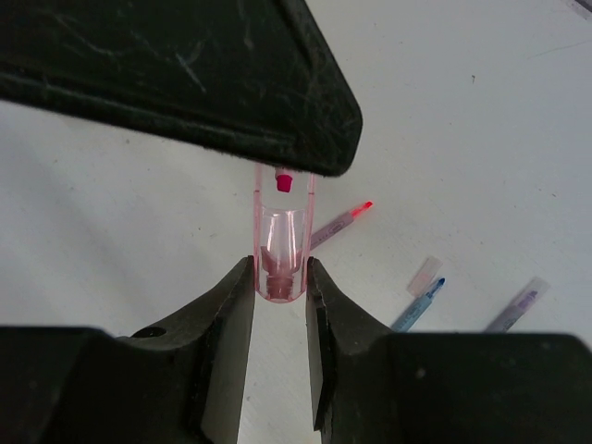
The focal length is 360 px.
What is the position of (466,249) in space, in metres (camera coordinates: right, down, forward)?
(0.164, 0.021, 0.346)

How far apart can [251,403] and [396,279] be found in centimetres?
16.8

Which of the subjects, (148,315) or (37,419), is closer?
(37,419)

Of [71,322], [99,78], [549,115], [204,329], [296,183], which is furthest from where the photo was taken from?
[549,115]

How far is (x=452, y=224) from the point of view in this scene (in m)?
0.352

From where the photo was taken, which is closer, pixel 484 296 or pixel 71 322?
pixel 71 322

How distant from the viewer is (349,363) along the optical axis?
4.5 cm

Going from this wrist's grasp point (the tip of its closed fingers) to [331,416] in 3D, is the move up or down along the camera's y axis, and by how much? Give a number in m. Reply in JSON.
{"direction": "down", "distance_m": 0.019}

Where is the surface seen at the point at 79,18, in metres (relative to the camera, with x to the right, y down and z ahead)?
(-0.030, -0.029, 0.049)

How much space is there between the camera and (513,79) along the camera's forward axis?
1.315 feet

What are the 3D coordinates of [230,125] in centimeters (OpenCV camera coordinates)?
(-1.1, -1.6, 5.8)

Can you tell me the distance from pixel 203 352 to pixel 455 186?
0.351 m

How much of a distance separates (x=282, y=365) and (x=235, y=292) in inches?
9.05

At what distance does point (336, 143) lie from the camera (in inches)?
2.51

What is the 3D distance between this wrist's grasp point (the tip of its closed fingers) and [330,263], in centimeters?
19.2

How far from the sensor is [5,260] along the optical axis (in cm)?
32.3

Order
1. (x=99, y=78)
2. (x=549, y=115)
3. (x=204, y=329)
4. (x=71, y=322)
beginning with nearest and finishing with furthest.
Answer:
(x=99, y=78)
(x=204, y=329)
(x=71, y=322)
(x=549, y=115)

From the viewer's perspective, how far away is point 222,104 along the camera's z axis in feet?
0.189

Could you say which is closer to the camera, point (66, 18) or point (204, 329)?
point (66, 18)

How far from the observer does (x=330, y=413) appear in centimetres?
6.7

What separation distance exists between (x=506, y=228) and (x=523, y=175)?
0.206 feet

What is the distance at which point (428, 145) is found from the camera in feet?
1.225

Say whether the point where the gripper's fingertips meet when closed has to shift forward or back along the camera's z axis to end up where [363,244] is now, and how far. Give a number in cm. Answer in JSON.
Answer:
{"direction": "forward", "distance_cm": 19.4}

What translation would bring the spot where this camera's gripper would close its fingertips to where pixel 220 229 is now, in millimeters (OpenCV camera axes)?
(-65, -14, 191)

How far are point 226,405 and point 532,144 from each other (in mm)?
418

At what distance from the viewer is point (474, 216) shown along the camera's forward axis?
35.5 centimetres

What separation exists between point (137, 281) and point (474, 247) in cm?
31.6
